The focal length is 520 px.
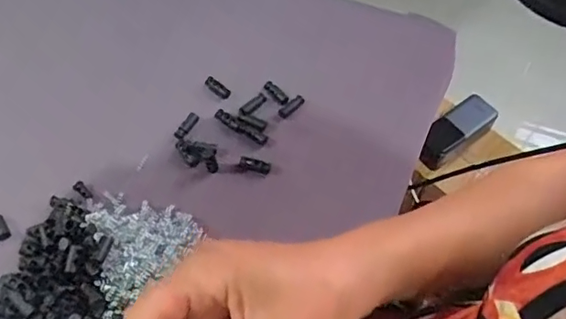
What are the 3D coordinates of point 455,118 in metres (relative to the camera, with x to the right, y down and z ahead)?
(0.274, -0.065, 0.819)

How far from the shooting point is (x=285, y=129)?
429mm

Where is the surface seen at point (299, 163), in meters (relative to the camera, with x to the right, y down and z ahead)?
(0.014, 0.003, 0.436)

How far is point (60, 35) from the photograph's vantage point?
2.173 ft

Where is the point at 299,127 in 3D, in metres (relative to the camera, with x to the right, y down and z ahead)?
(0.014, -0.026, 0.430)

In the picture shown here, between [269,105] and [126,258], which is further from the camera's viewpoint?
[269,105]

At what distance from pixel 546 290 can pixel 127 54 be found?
22.69 inches

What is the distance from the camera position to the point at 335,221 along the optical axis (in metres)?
0.472

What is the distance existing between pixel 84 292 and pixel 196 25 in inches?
15.86

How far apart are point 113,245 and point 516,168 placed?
0.272 meters

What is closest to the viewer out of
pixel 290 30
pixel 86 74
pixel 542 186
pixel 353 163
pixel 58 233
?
pixel 542 186

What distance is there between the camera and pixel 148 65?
0.677 m

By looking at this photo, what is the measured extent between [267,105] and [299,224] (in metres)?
0.117

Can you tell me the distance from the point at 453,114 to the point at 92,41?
1.783 feet

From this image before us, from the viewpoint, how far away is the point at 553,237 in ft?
0.779

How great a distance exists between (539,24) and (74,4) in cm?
132.5

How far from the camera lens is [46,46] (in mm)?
666

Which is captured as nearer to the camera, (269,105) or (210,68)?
(269,105)

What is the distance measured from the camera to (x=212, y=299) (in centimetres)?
23.8

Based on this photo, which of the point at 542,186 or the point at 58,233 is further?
the point at 58,233

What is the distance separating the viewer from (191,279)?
23.6 centimetres

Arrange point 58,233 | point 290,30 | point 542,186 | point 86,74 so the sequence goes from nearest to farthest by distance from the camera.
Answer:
point 542,186, point 58,233, point 290,30, point 86,74

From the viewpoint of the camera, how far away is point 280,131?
0.429m
